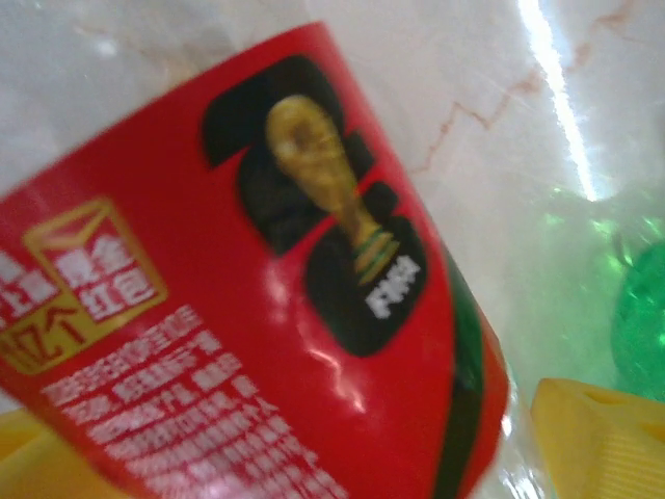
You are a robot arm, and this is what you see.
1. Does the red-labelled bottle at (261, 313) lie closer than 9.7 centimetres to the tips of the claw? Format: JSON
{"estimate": true}
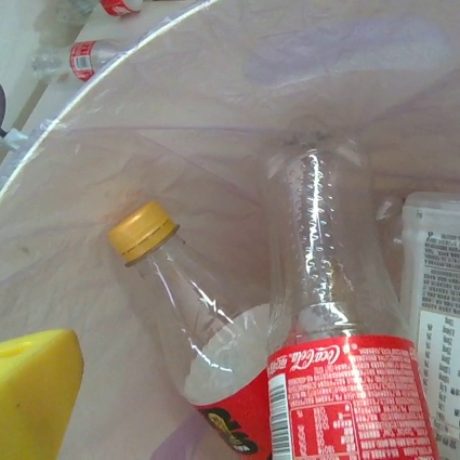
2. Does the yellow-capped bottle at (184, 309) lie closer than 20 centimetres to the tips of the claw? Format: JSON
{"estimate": true}
